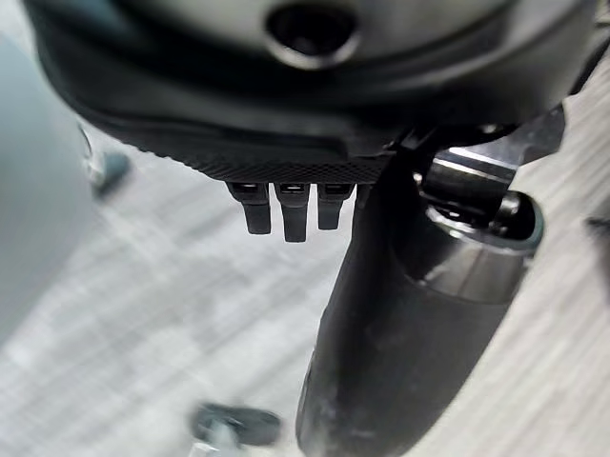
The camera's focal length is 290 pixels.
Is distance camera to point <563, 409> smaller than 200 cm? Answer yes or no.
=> yes
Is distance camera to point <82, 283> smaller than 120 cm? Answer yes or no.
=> yes
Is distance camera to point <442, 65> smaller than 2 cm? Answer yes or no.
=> no
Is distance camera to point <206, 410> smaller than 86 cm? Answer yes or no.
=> yes
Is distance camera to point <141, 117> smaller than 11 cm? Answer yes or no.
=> yes
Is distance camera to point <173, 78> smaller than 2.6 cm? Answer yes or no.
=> no
